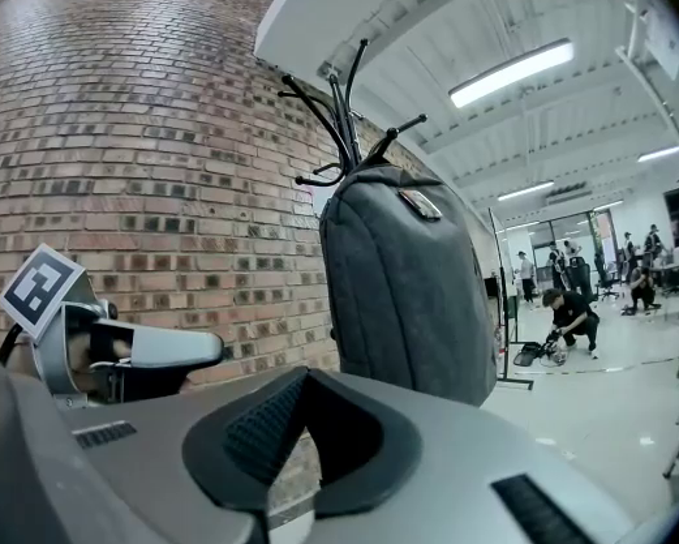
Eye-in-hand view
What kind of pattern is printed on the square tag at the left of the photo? A black-and-white fiducial marker pattern
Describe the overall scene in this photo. A wide-angle view shows a grey bag hanging from a black coat stand beside a brick wall, with parts of a robot or gripper in the foreground. On the right is a bright, white indoor space with long ceiling lights and a shiny floor. Several people are in the background, including one crouching down in dark clothes.
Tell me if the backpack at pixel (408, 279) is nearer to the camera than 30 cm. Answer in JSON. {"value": true}
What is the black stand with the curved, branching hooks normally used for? Hanging coats, hats and bags
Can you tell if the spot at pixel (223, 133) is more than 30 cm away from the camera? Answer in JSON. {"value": true}
